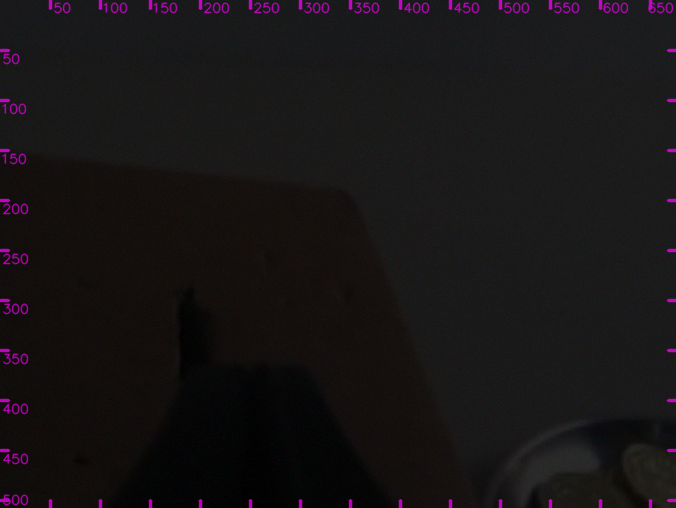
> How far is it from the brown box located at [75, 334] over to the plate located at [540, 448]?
21.7 cm
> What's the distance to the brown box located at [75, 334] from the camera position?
28.3 cm
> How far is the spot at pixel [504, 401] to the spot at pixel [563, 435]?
3.7 cm
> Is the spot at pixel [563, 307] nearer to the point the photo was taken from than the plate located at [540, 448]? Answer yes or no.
no
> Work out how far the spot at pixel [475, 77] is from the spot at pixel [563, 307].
27.4 cm
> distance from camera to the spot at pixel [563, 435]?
44.7 cm
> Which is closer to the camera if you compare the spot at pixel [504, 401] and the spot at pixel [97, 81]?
the spot at pixel [504, 401]
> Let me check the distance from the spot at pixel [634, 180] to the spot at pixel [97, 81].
33.2 cm
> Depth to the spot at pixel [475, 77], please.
77.9 cm
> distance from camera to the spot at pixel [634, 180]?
69.1 cm
